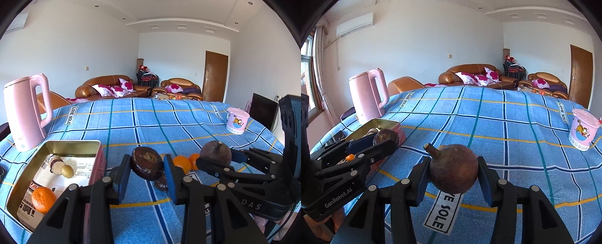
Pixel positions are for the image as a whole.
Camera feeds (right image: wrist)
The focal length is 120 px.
how far away is the surface at [415, 57] from the camera in this shot
I need it in inches. No need to be exact.
approx. 79 in
Would you say the stem located at [432, 151] is behind the surface at [451, 108], depth-wise, from the camera's view?
no
From the camera's point of view, how much farther is the surface at [447, 112] than the surface at [388, 184] in inches? No need to be exact.
approx. 8 in
Give the depth of the surface at [490, 130] relative to the camera. I need it in inches. No need to be exact.
approx. 11 in
Does the camera see the surface at [465, 85] at a greater distance than the surface at [437, 216]?
yes
Please give distance of the stem located at [432, 151] from the surface at [451, 108]. I need it in inches. No need to be exact.
approx. 11 in
